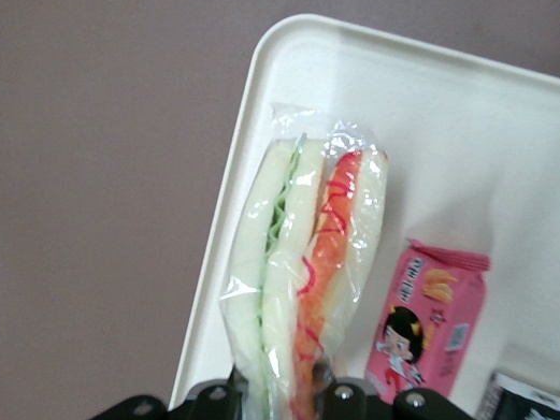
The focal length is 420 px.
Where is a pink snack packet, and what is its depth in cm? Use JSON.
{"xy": [436, 292], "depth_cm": 22.7}
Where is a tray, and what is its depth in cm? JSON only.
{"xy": [520, 167], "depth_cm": 24.8}
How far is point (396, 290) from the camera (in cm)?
25.3
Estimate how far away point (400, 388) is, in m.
0.242
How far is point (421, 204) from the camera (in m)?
0.262
